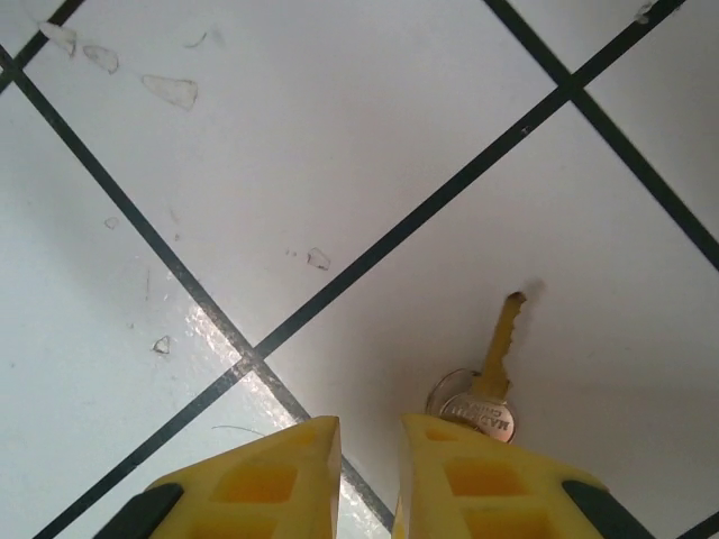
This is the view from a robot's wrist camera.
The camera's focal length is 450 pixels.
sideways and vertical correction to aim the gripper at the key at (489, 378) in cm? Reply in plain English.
2.9 centimetres to the right and 0.2 centimetres up in the gripper's frame.
